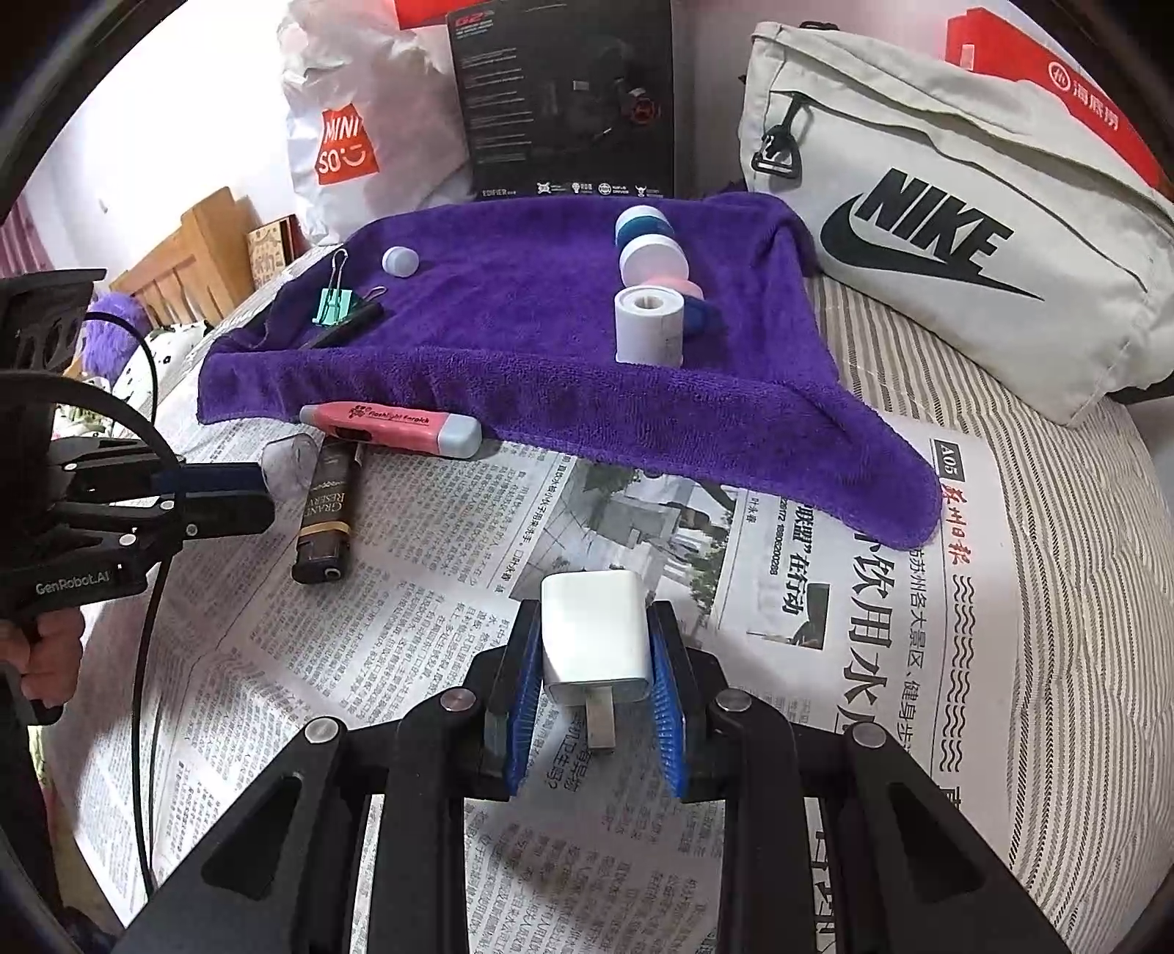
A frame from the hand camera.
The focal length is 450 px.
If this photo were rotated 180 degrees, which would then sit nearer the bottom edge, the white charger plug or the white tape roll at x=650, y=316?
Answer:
The white tape roll.
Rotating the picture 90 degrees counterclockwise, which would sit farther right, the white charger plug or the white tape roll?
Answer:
The white charger plug.
